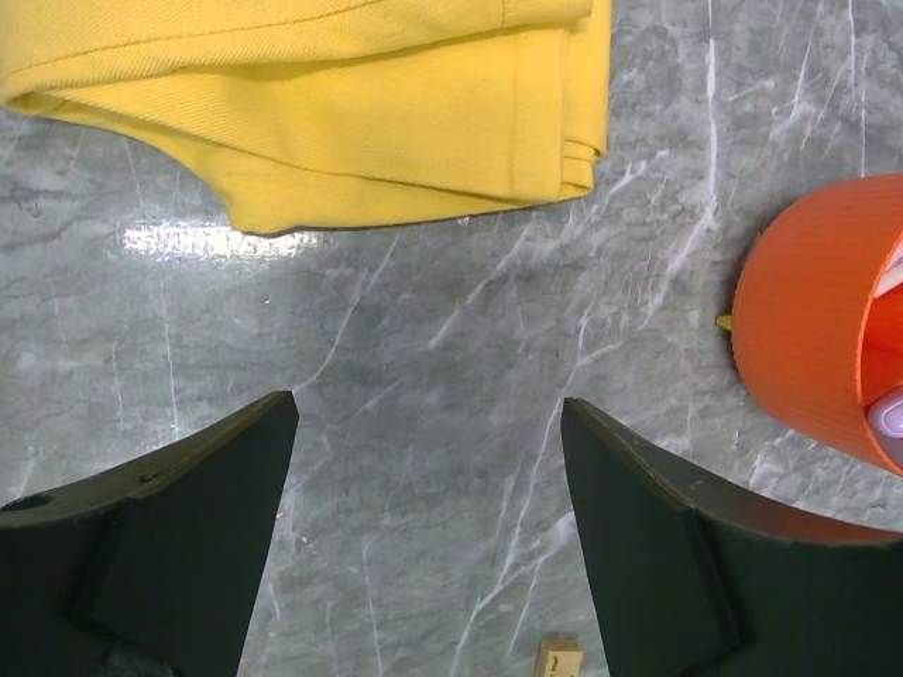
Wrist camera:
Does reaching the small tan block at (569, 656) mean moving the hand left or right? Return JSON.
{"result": "right"}
